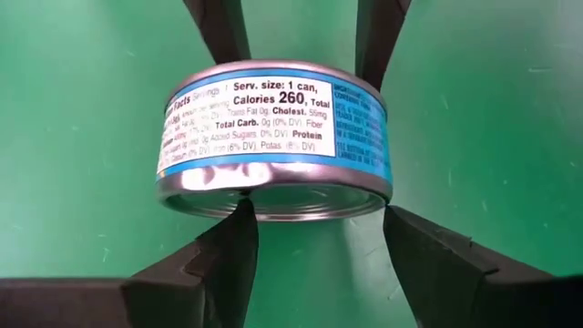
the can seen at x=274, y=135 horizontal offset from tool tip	left by 0.6in
